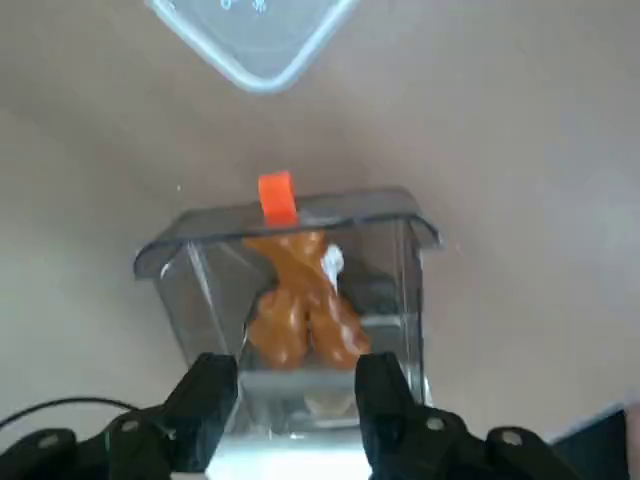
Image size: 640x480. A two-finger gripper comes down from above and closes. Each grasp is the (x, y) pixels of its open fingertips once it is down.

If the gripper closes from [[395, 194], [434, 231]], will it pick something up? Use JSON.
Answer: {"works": false, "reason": "slips"}

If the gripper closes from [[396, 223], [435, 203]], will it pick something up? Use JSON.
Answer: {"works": true}

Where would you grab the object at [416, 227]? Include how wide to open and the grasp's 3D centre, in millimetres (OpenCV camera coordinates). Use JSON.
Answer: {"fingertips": [[396, 231], [435, 205]], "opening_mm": 36, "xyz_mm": [72, -20, 302]}

